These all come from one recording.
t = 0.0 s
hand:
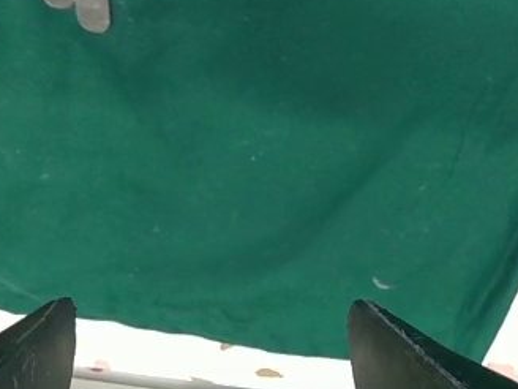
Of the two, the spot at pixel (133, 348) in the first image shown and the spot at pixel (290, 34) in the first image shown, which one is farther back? the spot at pixel (133, 348) in the first image shown
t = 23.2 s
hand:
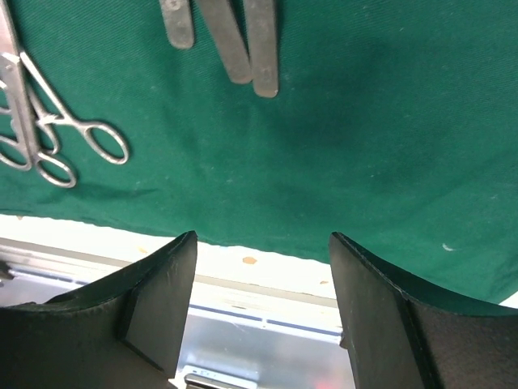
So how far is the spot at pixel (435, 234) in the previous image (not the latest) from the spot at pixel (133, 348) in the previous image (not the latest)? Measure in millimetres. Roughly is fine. 144 millimetres
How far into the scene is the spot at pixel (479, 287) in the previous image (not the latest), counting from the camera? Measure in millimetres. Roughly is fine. 227 millimetres
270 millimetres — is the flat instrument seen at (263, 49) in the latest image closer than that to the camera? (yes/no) yes
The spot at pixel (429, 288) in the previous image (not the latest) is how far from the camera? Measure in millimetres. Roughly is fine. 234 millimetres
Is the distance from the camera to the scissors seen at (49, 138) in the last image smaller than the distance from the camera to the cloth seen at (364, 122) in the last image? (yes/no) no
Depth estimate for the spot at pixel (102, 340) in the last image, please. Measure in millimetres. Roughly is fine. 63 millimetres
